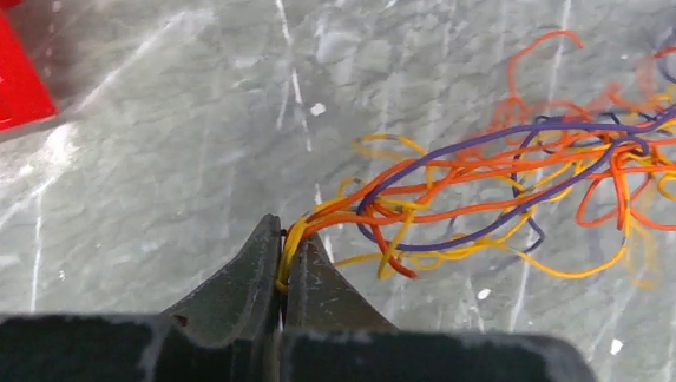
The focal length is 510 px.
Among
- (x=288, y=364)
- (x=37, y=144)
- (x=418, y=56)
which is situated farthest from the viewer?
(x=418, y=56)

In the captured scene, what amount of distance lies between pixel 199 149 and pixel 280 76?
0.05 metres

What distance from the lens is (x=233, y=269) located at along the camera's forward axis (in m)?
0.10

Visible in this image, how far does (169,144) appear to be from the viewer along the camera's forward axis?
0.771ft

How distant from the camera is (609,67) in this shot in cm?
31.7

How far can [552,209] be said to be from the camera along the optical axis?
310 millimetres

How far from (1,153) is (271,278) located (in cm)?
17.8

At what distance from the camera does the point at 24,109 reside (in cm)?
18.3

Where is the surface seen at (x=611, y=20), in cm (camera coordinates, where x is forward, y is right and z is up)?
(31.5, 16.8, 10.5)

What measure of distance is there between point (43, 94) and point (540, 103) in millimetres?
259

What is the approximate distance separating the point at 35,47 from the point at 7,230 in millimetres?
81

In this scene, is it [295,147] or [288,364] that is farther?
[295,147]

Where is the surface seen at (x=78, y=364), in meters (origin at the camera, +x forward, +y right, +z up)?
(0.032, -0.017, -0.011)

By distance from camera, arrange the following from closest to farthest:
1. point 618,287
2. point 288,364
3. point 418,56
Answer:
point 288,364, point 418,56, point 618,287

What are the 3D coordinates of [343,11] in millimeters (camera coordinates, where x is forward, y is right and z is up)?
(258, 3, 93)

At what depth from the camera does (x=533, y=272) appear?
1.013 feet

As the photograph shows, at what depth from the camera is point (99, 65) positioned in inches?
8.75

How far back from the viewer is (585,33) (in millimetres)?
309

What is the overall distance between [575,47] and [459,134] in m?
0.10

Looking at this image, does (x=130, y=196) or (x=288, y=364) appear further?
(x=130, y=196)

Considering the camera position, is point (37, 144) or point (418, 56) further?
point (418, 56)

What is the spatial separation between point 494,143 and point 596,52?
3.60 inches

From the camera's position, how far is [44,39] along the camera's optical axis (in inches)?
8.42
